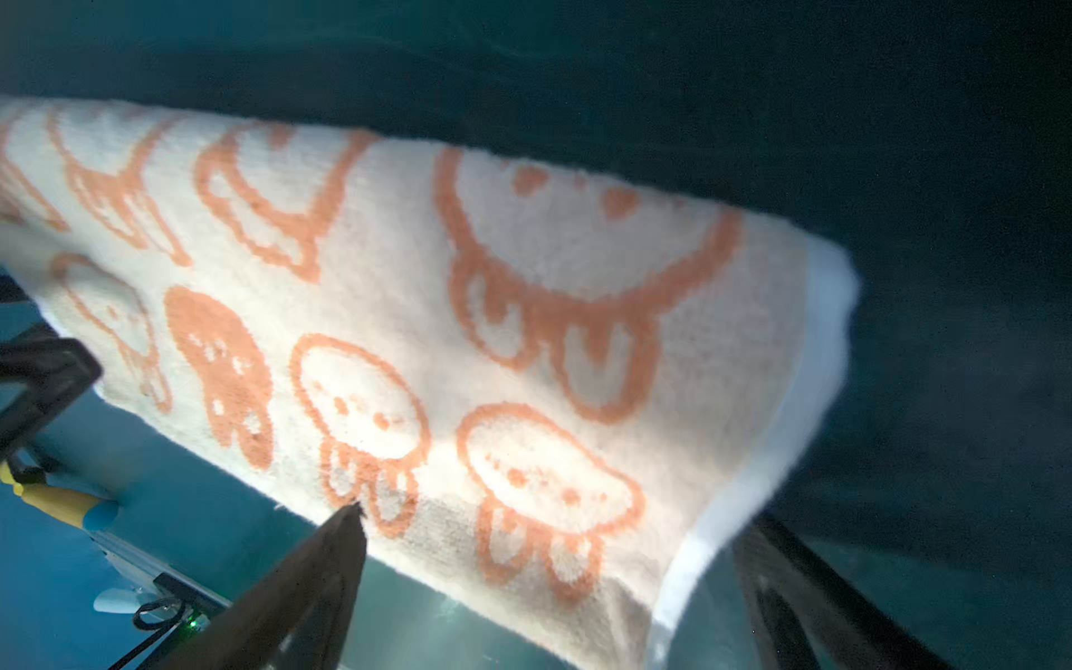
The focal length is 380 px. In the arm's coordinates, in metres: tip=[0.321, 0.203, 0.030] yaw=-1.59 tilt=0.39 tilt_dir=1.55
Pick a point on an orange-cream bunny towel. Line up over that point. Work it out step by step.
Orange-cream bunny towel: at (534, 354)
Where the gripper would land: (546, 497)
Error right in the picture ≈ -0.004 m
Error up in the picture ≈ 0.042 m
Picture right, in the arm's axes = (cos(yaw), sin(yaw)) = (cos(-1.59), sin(-1.59)) = (-0.019, -1.000)
Picture up, in the arm's axes = (-sin(yaw), cos(yaw)) = (1.000, -0.019)
Move = error right · picture right + error up · picture up = -0.004 · (-0.019, -1.000) + 0.042 · (1.000, -0.019) = (0.042, 0.003) m
New position = tip + move = (0.321, 0.203) + (0.042, 0.003) = (0.363, 0.206) m
Length of the move = √(0.042² + 0.003²) = 0.042 m
Already lined up (within 0.02 m)? 0.042 ≥ 0.02, so no
